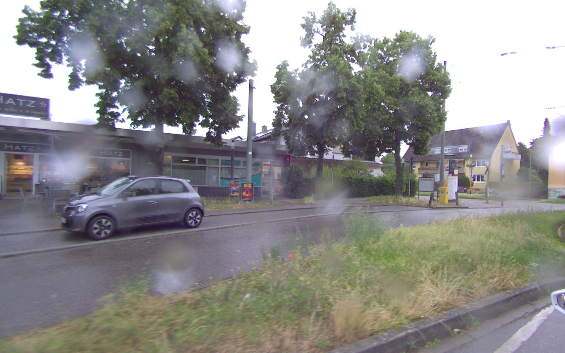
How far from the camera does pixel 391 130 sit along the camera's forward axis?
19941 millimetres

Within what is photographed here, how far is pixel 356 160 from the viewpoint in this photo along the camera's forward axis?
2858 centimetres

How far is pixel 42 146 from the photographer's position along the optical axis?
15.8 metres

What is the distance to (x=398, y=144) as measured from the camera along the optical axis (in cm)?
2260

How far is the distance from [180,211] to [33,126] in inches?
470

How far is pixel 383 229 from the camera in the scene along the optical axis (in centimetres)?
568

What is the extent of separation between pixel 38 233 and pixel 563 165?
57.6 m

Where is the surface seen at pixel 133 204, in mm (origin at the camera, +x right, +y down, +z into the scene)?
(-3952, 652, 7592)

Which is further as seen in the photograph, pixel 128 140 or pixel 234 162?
pixel 234 162

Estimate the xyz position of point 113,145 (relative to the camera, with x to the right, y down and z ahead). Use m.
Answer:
(-10.32, -1.90, 17.50)

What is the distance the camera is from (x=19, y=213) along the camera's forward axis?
9593 millimetres

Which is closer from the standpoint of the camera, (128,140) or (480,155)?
(128,140)

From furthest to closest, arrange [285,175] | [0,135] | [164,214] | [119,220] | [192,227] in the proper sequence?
1. [285,175]
2. [0,135]
3. [192,227]
4. [164,214]
5. [119,220]

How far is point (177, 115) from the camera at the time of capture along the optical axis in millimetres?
13544

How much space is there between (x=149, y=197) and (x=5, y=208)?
7.50m

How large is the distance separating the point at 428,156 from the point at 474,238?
6387cm

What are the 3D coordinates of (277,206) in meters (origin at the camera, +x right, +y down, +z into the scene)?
(-0.37, 1.32, 13.99)

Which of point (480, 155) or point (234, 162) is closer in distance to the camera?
point (234, 162)

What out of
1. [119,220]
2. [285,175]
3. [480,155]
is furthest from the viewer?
[480,155]

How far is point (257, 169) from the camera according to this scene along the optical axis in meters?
22.6

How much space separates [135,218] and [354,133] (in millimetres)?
16561

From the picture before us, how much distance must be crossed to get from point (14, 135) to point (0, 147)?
0.81 meters

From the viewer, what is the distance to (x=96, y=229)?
7.00 metres
